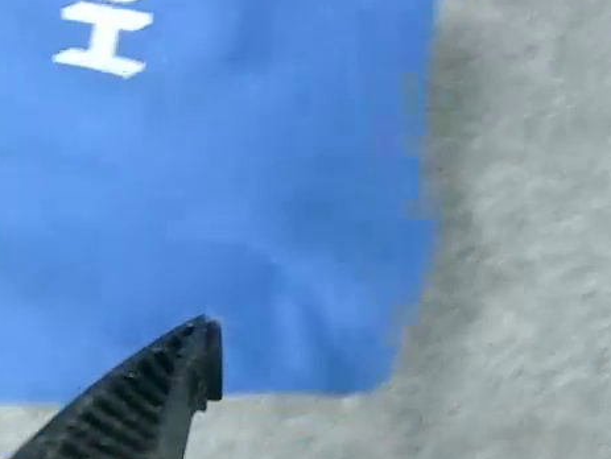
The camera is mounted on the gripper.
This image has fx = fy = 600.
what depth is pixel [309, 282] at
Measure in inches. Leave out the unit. 10
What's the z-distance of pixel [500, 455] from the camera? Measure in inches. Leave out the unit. 11
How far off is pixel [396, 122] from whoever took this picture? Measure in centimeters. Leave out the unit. 24
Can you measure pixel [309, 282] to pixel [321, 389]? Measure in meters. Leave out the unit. 0.05
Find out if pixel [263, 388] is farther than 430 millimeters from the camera no
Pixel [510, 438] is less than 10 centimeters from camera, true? no
